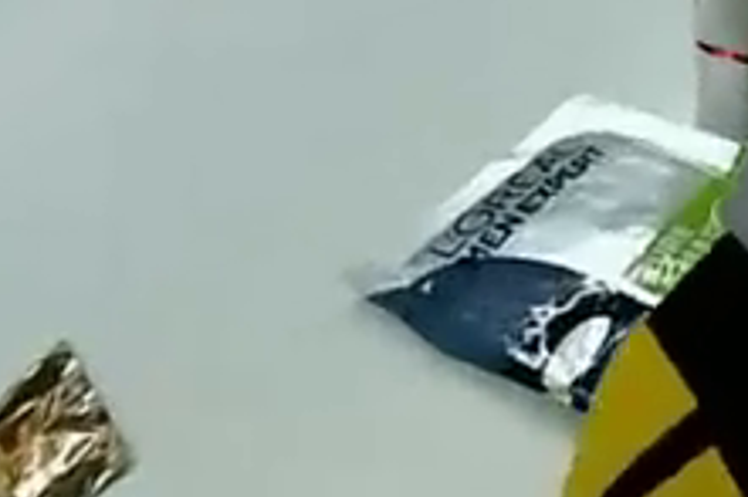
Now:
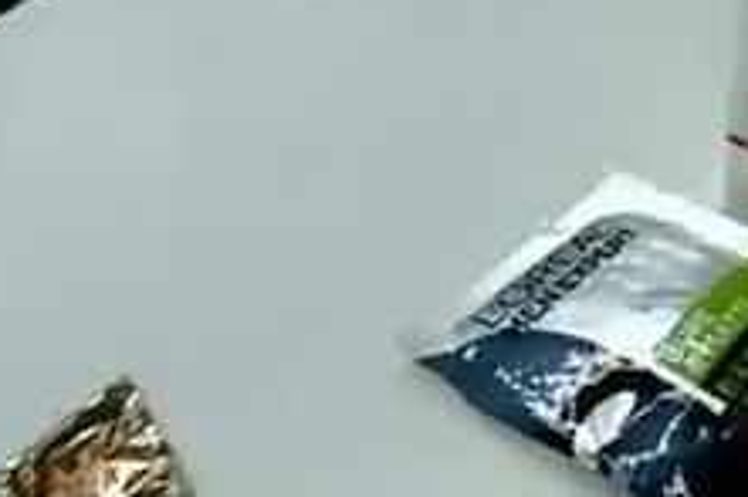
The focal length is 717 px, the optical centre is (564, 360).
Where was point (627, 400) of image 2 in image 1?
[601, 326]
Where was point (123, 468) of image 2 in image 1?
[62, 440]
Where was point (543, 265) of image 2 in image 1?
[503, 189]
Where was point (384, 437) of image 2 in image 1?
[334, 385]
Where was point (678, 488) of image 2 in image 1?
hidden
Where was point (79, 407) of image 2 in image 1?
[19, 379]
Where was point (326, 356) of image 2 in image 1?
[271, 303]
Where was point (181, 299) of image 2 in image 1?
[121, 257]
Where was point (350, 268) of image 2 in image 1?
[296, 209]
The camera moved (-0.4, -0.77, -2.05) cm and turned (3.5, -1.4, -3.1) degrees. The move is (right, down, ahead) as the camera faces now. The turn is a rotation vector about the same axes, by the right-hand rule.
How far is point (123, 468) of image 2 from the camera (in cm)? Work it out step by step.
Same point in image 1: (62, 440)
Lens distortion: too large to triangulate
Depth by eye ≈ 18.9 cm
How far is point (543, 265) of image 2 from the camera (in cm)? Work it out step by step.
Same point in image 1: (503, 189)
Lens distortion: small
Corrected for the turn = (503, 189) rotated by (-3.5, 1.4, 3.1) degrees = (529, 232)
Shift in y = 232 - 265 = -33 px
Pixels from centre = 232 - 360 = -128 px
Depth = (focal length * move down - pixels from centre * move ahead) / shift = (717 * (-0.77) - (-128) * (-2.05)) / (-33) = (-552.09 - 262.4) / (-33) = -814.49 / (-33) = 24.7 cm
